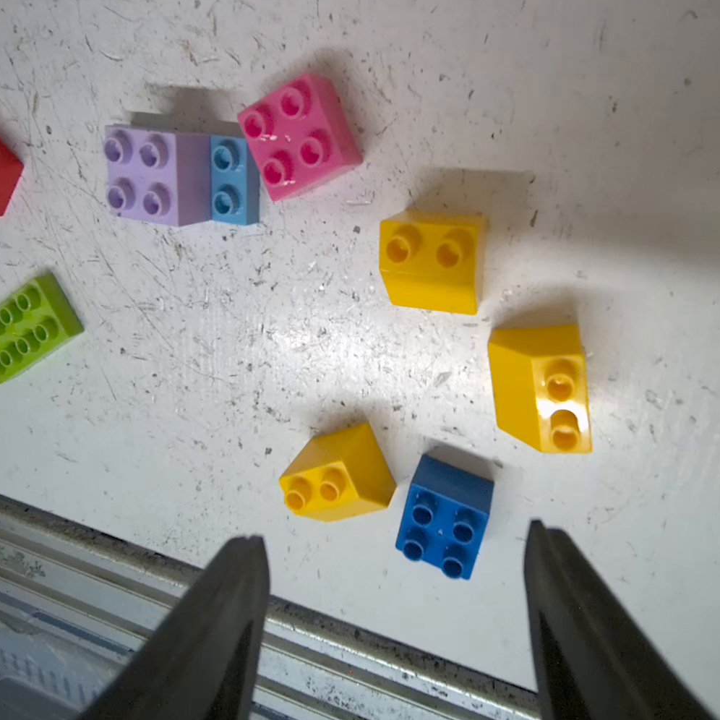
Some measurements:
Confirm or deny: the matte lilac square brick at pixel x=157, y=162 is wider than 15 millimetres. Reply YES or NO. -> YES
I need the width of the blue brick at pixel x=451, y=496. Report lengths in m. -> My estimate is 0.031 metres.
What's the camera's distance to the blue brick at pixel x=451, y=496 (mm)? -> It's roughly 186 millimetres from the lens.
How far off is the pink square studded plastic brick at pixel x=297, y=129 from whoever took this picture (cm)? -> Its depth is about 16.6 centimetres.
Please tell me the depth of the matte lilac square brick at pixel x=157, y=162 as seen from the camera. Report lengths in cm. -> Looks like 17.0 centimetres.
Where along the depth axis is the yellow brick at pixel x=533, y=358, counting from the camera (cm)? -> Around 15.1 centimetres.
